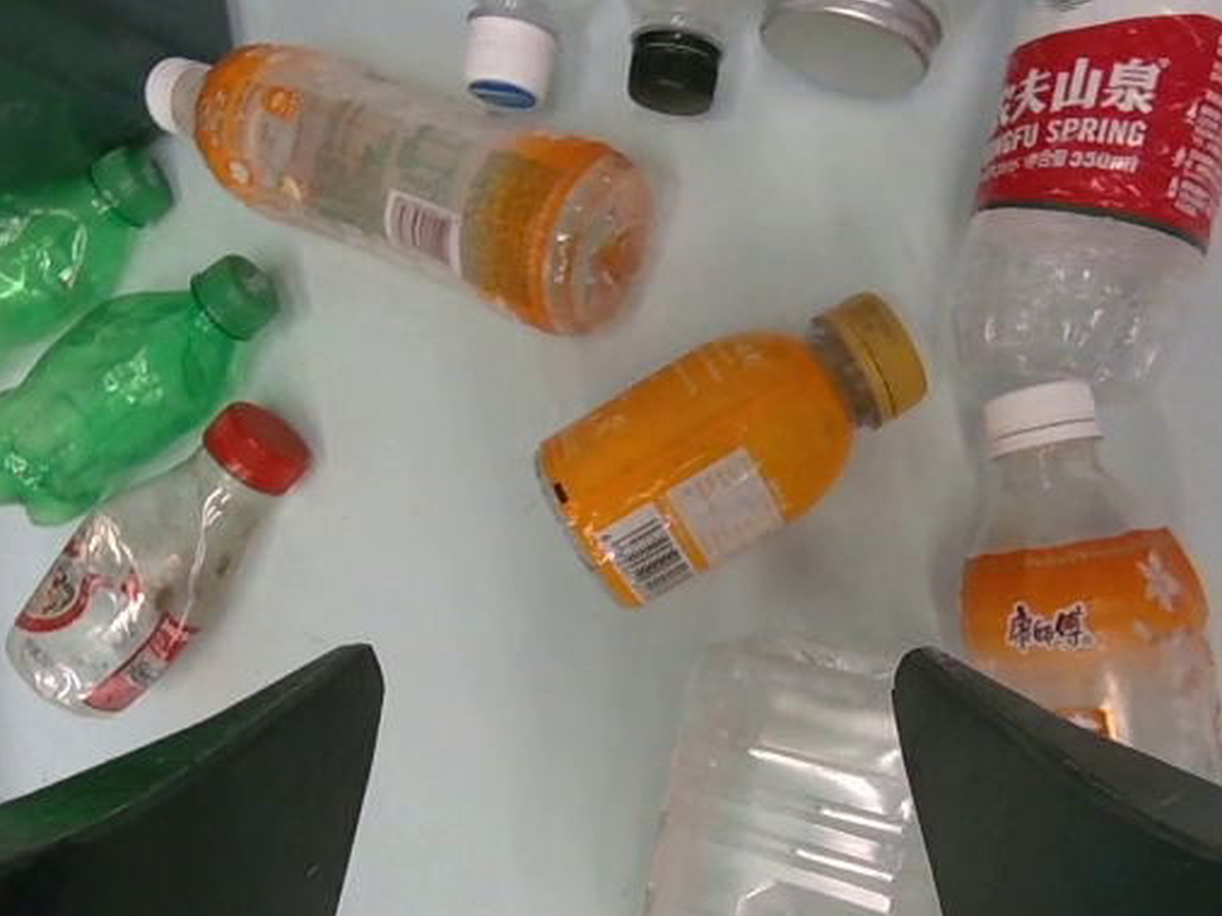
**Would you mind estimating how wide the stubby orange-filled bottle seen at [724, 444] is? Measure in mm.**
About 58 millimetres

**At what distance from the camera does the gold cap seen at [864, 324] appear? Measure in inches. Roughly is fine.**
About 11 inches

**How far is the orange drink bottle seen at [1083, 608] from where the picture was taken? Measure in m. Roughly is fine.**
About 0.24 metres

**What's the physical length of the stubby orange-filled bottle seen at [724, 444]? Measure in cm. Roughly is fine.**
About 12 centimetres

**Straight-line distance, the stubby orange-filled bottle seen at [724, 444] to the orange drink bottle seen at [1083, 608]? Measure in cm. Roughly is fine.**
About 10 centimetres

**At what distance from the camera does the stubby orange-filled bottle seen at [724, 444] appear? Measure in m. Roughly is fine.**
About 0.27 metres

